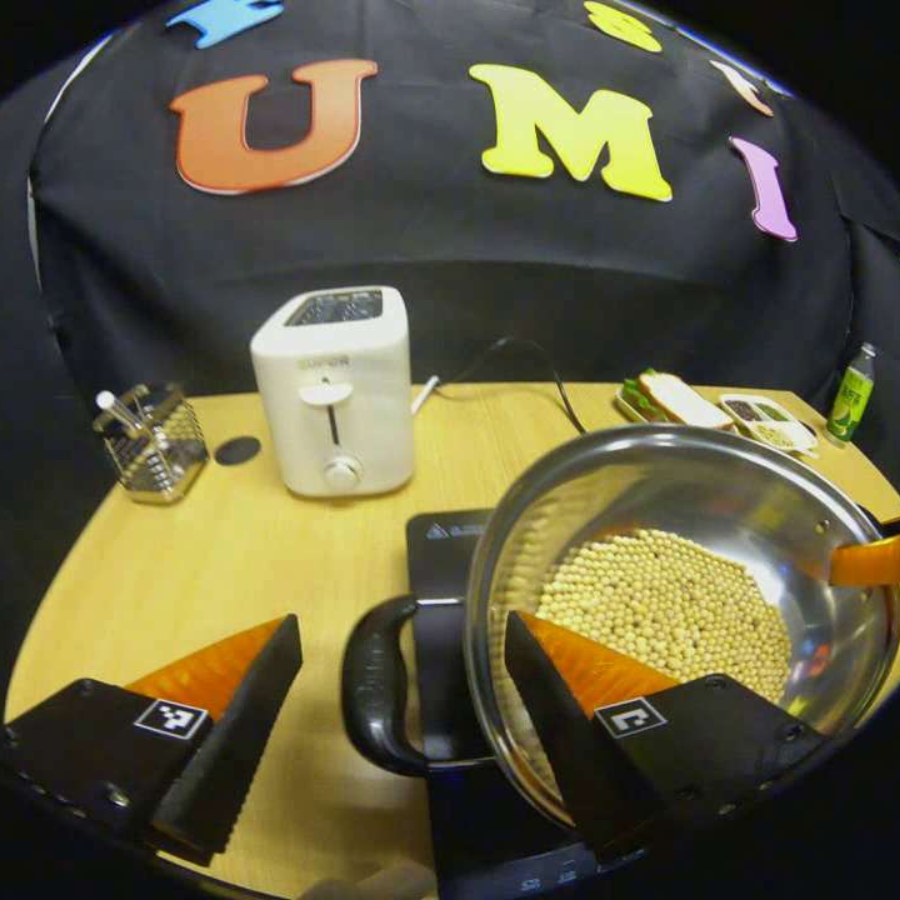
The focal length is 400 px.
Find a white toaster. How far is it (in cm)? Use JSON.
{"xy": [333, 373], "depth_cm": 25.9}
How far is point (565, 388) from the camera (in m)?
0.530
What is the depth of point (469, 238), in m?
0.468
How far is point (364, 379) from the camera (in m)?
0.266
